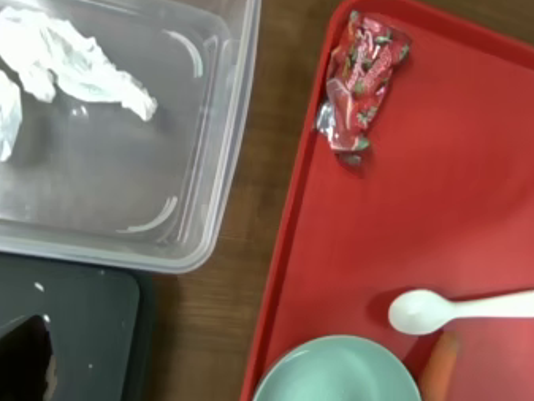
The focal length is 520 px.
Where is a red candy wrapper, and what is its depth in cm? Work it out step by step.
Position in the image: (373, 48)
Endpoints: (329, 75), (384, 98)
Size in pixels = sqrt((384 - 329)**2 + (98 - 75)**2) = 60 px
Actual size ~ 4.9 cm
Depth = focal length * actual size / size in pixels = 520 * 4.9 / 60 = 42.5 cm
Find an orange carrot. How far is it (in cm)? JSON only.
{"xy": [436, 376], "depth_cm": 37.3}
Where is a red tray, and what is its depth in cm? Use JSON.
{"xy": [474, 213], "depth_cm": 42.7}
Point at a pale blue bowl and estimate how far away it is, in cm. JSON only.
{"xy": [338, 397], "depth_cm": 35.4}
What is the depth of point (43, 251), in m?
0.271
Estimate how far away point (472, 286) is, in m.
0.416
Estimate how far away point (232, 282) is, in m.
0.364
